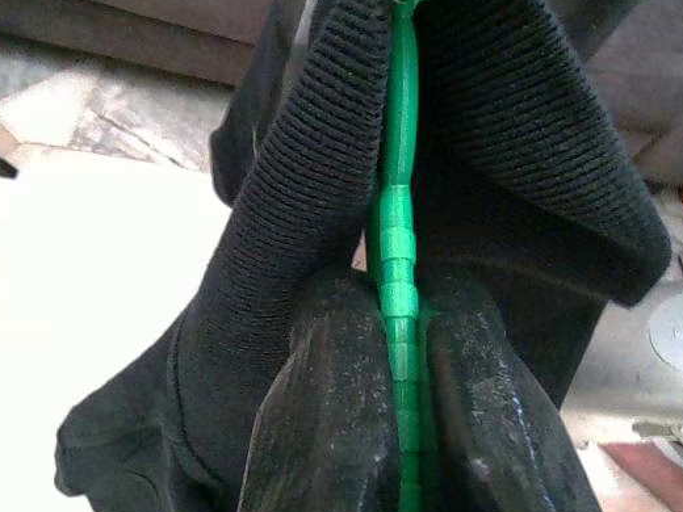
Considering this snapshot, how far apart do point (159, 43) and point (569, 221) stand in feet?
3.42

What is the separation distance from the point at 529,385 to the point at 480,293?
0.072 feet

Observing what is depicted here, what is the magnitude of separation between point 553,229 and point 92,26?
1.07 m

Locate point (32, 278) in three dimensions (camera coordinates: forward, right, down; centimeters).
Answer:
(83.3, -48.4, 3.6)

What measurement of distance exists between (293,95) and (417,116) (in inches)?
0.86

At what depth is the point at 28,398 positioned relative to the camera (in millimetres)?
744

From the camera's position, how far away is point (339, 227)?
88 millimetres

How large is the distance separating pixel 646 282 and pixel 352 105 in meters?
0.07

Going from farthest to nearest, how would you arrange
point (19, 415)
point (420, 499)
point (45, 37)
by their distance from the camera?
point (45, 37) → point (19, 415) → point (420, 499)

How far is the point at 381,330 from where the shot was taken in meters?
0.07

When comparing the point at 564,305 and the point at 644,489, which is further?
the point at 644,489

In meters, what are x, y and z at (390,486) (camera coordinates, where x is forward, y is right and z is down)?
(0.054, 0.005, 0.023)

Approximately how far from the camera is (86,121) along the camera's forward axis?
1017 millimetres

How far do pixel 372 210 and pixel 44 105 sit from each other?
1.12 metres

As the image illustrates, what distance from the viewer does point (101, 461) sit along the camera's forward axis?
225 millimetres

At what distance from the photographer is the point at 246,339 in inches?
4.28

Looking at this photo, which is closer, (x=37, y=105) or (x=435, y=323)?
(x=435, y=323)

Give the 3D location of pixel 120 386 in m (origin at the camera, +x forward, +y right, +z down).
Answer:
(0.204, -0.085, 0.050)

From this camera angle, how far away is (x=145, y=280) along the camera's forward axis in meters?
0.88

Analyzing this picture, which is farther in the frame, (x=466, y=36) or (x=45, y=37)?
(x=45, y=37)

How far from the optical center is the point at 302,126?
0.08 m

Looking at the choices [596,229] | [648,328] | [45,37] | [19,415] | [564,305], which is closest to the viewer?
[596,229]

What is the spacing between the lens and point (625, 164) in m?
0.08
